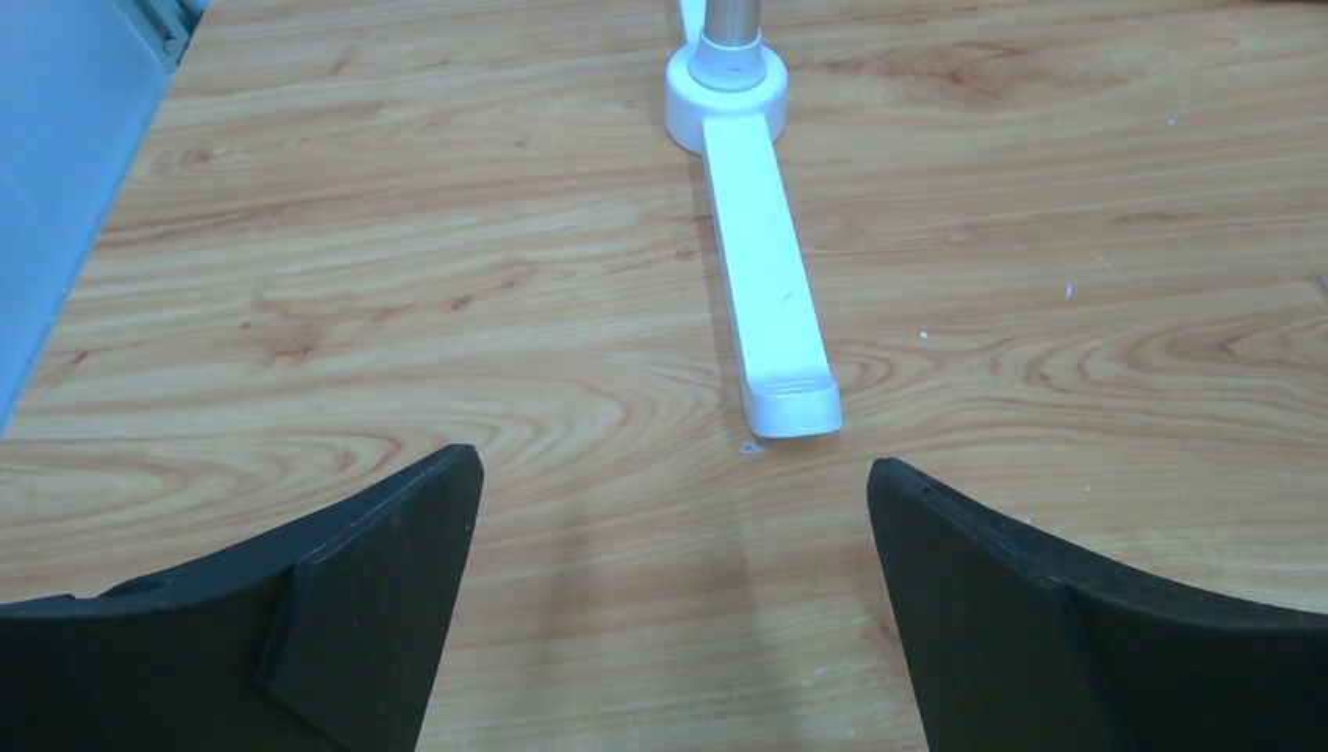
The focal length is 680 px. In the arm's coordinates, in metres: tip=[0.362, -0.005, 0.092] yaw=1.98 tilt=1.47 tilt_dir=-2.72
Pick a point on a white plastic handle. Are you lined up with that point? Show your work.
White plastic handle: pixel (790, 390)
Spot straight below the gripper: (693, 584)
Error right in the image ≈ 0.033 m
Error up in the image ≈ 0.053 m
Image right, in the arm's axes = (cos(yaw), sin(yaw)) = (cos(1.98), sin(1.98)) = (-0.398, 0.917)
Image up, in the arm's axes = (-sin(yaw), cos(yaw)) = (-0.917, -0.398)
Move = error right × image right + error up × image up = 0.033 × (-0.398, 0.917) + 0.053 × (-0.917, -0.398) = (-0.062, 0.009) m
New position = tip + move = (0.362, -0.005) + (-0.062, 0.009) = (0.300, 0.004) m
Length of the move = √((-0.062)² + 0.009²) = 0.063 m
Lined up (within 0.02 m)? 0.063 ≥ 0.02, so no
